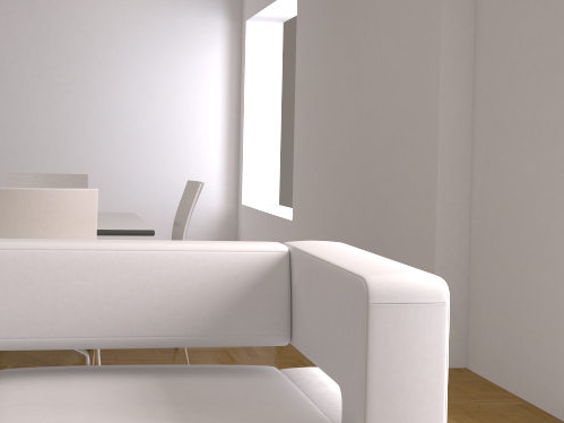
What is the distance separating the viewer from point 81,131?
10.4 metres

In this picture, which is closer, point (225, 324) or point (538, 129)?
point (225, 324)

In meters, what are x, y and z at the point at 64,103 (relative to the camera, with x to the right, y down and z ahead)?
(-2.26, -1.12, 10.33)

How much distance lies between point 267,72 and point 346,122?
3913 millimetres

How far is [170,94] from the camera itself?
1056 cm

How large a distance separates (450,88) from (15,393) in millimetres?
3335

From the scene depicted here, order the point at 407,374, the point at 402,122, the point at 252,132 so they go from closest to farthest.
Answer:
the point at 407,374
the point at 402,122
the point at 252,132

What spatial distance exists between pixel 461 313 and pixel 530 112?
1212 mm

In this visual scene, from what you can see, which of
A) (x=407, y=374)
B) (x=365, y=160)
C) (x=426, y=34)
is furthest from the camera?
(x=365, y=160)

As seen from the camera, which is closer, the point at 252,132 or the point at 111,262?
the point at 111,262

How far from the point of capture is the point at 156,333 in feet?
8.33

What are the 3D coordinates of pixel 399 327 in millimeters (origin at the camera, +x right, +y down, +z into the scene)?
(235, 232, 2032)

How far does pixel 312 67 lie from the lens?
7.69 m

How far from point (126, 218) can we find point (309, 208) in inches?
106

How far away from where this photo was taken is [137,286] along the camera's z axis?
2539 mm

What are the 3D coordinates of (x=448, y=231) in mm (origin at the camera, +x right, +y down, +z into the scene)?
(853, 100, 5187)

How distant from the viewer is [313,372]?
2747 millimetres

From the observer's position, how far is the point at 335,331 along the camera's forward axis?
2.22 m

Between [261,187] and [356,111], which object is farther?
[261,187]

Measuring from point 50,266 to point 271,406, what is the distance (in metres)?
0.66

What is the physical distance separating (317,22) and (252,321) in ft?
17.3

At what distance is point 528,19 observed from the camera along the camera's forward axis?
4556 millimetres

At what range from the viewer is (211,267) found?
2.59m
